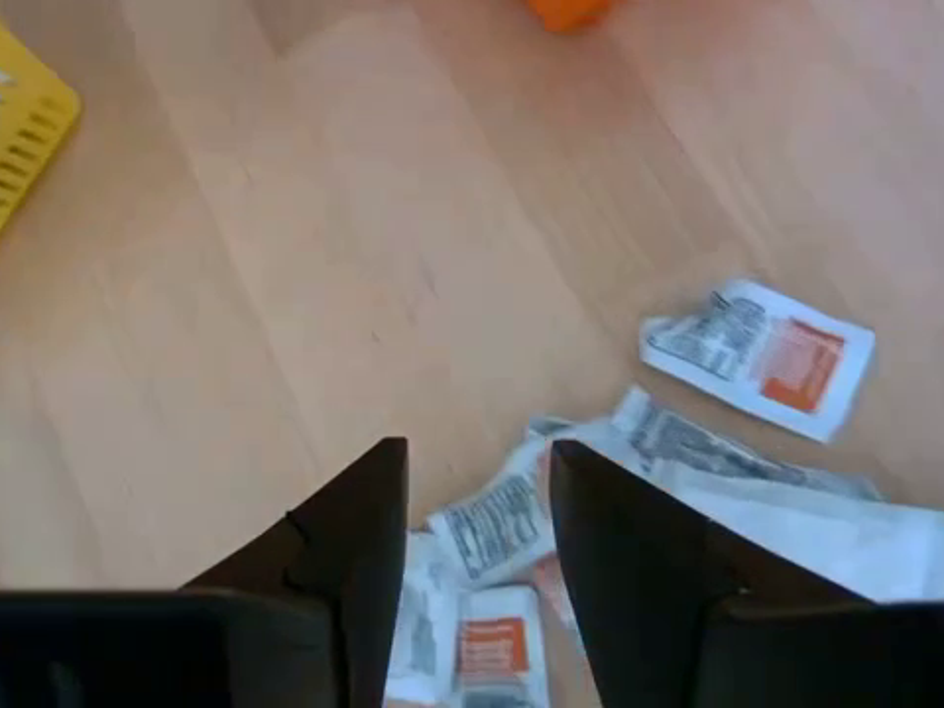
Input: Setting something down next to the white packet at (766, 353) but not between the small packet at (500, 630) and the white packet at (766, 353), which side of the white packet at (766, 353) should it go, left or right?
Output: right
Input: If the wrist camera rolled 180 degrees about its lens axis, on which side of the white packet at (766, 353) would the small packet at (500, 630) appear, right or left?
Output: right
